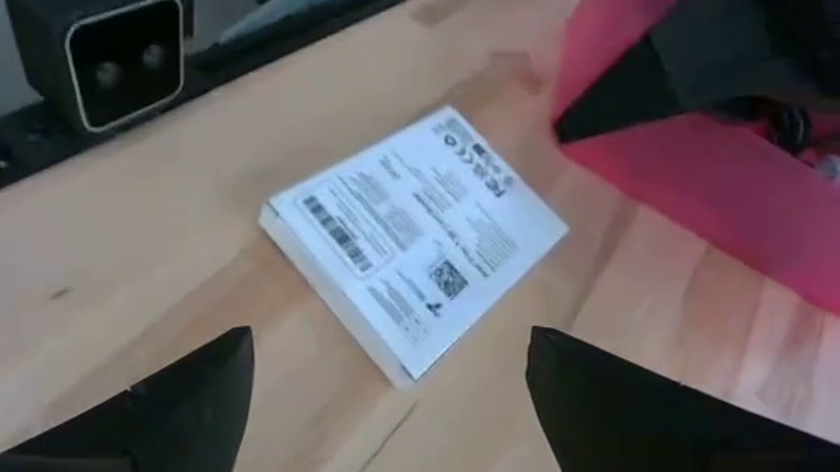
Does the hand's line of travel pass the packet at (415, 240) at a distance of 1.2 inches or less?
yes
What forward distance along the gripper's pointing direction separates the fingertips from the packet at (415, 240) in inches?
3.6
